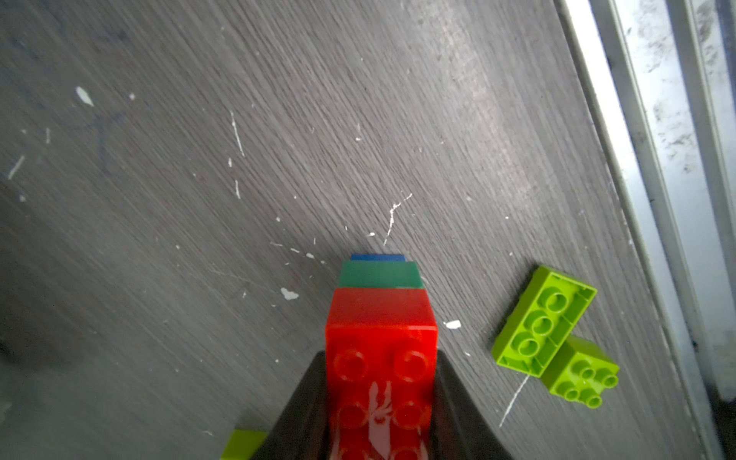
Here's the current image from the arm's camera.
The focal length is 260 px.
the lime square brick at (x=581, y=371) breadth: 3 cm
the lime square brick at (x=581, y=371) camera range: 15 cm
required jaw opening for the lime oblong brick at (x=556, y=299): 4 cm
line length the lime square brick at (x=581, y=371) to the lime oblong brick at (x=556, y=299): 4 cm
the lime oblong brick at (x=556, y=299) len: 6 cm
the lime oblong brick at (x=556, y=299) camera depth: 16 cm
